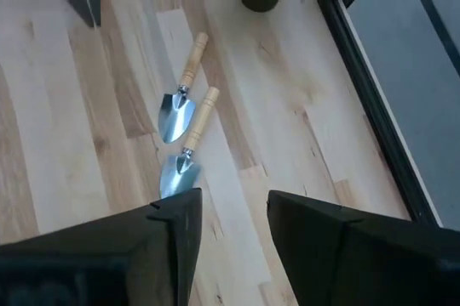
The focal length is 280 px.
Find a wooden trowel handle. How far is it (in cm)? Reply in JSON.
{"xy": [212, 94], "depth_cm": 40.7}
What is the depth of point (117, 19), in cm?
41.7
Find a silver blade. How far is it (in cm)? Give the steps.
Pixel: (176, 113)
Edges: (168, 142), (181, 95)
Apparent size = √((181 − 168)² + (142 − 95)²) = 49 px
True size ≈ 7.2 cm
Depth = focal length × true size / apparent size = 280 × 7.2 / 49 = 41.1 cm
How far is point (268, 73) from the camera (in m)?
0.431
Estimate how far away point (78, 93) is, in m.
0.384
